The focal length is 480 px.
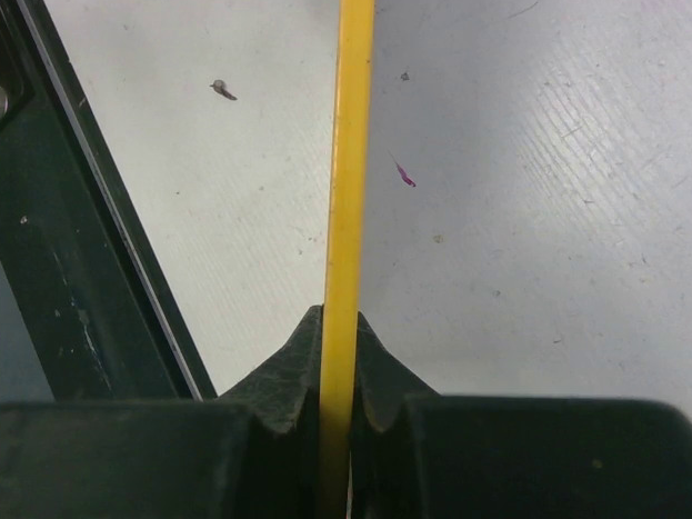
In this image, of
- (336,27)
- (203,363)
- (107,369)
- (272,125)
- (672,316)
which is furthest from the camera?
(107,369)

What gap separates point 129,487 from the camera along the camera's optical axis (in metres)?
0.030

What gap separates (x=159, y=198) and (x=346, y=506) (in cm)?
31.8

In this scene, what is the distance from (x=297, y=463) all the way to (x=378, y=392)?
2.2 cm

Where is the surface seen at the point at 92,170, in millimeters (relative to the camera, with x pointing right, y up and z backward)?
(-206, 72, -390)

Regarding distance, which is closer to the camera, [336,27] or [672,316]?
[672,316]

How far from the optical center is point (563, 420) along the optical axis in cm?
3.3

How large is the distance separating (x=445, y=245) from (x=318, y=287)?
85 mm

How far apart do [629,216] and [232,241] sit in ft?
0.776

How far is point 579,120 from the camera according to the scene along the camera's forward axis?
0.785ft

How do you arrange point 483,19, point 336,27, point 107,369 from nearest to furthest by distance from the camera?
point 483,19 < point 336,27 < point 107,369

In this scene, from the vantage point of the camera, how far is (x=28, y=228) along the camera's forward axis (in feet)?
1.377

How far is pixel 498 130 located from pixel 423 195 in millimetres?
52

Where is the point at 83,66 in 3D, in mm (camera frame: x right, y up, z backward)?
(-212, 156, -385)

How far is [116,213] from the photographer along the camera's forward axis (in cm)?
38.2

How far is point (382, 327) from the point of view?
28.8cm

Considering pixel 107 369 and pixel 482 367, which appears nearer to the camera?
pixel 482 367

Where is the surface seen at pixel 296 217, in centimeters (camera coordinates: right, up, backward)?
(-3.2, 2.7, -30.9)

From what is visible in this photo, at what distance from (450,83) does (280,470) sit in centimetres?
25.2

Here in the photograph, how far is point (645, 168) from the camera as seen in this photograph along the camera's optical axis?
0.749 ft

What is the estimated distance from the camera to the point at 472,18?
0.258m

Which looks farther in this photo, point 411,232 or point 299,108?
point 299,108

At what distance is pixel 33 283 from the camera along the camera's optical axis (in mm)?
421
